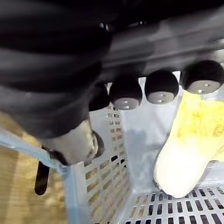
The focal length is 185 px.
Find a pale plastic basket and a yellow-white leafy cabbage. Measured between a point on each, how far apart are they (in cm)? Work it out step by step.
Pale plastic basket: at (109, 210), depth ≈ 25.2 cm
Yellow-white leafy cabbage: at (196, 141), depth ≈ 29.2 cm
Gap in the image plane ≈ 15.8 cm
Depth gap = 29.2 - 25.2 = 4.0 cm
Total distance = √(gap in the image plane² + depth gap²) = √(15.8² + 4.0²) = 16.3 cm
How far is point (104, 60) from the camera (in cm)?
8.3
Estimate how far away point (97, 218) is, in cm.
22.1
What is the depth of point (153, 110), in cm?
33.9
